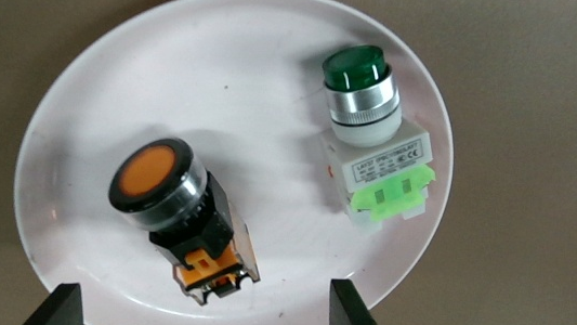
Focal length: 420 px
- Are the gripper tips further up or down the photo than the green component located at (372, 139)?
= down
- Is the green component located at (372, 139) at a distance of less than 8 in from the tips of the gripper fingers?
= yes
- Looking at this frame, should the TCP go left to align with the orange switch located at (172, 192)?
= yes
